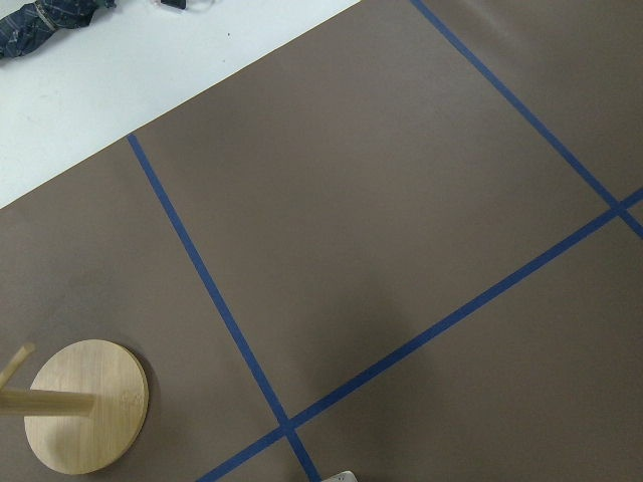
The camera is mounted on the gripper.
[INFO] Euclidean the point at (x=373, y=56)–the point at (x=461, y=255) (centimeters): 27.4
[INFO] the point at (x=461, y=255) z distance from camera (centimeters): 47.9
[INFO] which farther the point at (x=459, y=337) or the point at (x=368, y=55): point at (x=368, y=55)
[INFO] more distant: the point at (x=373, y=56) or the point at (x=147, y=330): point at (x=373, y=56)
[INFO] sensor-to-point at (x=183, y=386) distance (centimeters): 47.1
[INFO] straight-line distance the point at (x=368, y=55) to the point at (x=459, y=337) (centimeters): 35.6
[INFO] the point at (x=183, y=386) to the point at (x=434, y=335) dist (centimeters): 25.6
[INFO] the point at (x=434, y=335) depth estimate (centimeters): 45.6
